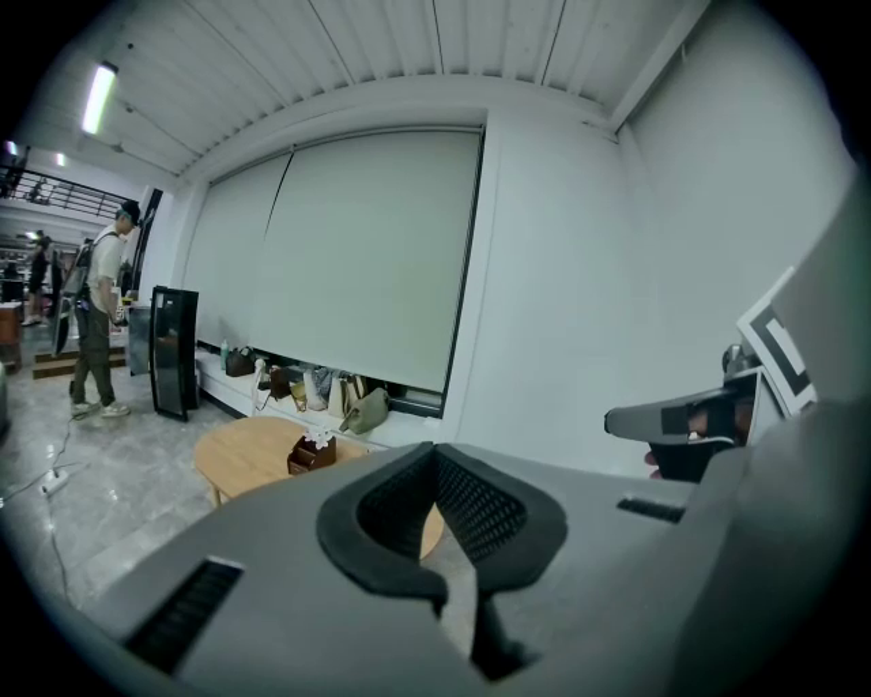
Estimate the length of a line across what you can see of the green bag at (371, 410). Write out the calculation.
Physical size ≈ 31.8 cm
Opposite edges: (343, 430), (388, 399)
Size in pixels = √((388 − 343)² + (430 − 399)²) = 55 px
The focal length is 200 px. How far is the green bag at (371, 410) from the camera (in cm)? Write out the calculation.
Distance from the camera = focal length × physical size / size in pixels = 200 × 31.8 / 55 = 115.6 cm
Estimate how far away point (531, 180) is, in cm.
96.4
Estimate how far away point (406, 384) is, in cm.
128.7
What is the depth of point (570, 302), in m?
0.975
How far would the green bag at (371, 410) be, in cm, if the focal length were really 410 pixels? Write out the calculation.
Distance from the camera = focal length × physical size / size in pixels = 410 × 31.8 / 55 = 237.1 cm
